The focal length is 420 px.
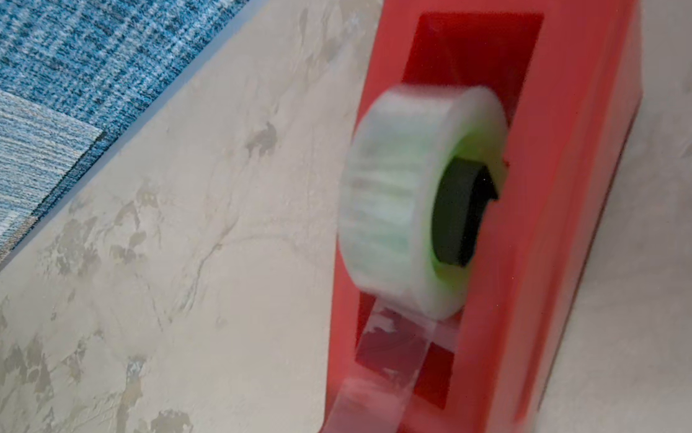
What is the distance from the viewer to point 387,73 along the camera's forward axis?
0.363 feet

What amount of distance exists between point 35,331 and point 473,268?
1.297 ft

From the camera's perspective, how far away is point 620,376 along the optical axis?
122 mm

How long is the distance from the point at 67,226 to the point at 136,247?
10.0 cm

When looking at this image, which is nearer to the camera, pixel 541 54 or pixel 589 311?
pixel 541 54

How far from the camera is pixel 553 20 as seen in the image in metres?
0.088

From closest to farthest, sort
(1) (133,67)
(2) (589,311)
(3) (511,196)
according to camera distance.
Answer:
(3) (511,196) < (2) (589,311) < (1) (133,67)

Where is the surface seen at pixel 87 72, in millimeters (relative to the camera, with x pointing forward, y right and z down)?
(312, -173, -88)

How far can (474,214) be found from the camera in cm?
9.2

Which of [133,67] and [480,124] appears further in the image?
[133,67]

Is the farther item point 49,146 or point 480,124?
point 49,146

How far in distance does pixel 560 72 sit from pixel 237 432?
0.208 metres

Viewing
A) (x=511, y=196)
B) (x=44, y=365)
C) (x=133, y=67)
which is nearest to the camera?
(x=511, y=196)

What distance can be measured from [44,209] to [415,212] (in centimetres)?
43.8

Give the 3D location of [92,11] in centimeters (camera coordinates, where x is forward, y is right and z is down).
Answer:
(27.9, -14.9, -11.2)

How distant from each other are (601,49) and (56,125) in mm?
371

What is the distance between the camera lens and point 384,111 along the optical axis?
0.312 feet

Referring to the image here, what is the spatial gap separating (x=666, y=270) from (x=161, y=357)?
0.259 meters

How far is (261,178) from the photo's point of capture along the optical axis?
230mm

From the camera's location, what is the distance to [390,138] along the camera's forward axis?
0.091 m

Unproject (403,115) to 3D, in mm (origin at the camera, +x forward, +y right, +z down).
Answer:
(92, 13, -20)

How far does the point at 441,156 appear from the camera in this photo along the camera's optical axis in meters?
0.085

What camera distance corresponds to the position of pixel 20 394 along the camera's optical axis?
14.11 inches
